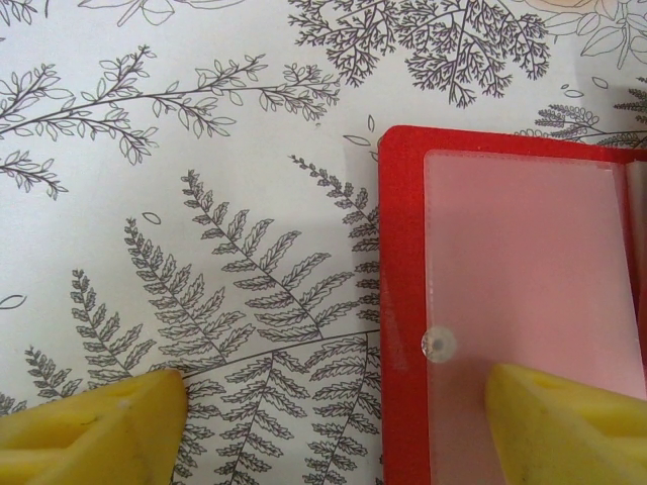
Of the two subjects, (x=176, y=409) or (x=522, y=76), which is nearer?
(x=176, y=409)

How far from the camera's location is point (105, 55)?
0.11 meters

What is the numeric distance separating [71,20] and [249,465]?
0.13 m

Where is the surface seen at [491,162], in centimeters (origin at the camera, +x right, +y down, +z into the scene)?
(4.3, -2.1, 10.3)

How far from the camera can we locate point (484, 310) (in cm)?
9.9

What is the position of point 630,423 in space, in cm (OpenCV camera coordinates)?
(5.3, 3.1, 6.8)

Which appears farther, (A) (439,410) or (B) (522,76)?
(B) (522,76)

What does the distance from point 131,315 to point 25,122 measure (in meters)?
0.06

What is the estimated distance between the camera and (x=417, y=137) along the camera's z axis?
9.9cm

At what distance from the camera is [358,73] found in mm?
116

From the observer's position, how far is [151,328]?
0.322 ft

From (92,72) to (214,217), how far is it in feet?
0.18

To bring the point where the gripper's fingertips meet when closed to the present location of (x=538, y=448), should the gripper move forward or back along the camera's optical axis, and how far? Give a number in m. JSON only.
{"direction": "back", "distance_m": 0.023}

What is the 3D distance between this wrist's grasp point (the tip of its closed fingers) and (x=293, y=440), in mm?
18

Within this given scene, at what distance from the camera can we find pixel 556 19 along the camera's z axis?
0.13 meters

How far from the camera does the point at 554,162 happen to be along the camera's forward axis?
107 millimetres

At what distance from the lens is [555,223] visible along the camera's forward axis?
10.5 cm

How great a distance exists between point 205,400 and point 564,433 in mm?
76

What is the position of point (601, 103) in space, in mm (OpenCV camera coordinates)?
(85, -43, 121)

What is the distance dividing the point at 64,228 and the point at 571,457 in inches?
4.71

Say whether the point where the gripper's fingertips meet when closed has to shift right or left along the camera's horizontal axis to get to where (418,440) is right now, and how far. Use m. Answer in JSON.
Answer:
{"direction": "right", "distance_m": 0.020}

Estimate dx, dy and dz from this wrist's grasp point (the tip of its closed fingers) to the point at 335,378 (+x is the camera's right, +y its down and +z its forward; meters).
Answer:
(0.000, 0.000, 0.006)

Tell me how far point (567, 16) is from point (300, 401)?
144mm

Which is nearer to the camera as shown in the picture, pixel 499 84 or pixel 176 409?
pixel 176 409

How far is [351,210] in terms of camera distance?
0.11 m
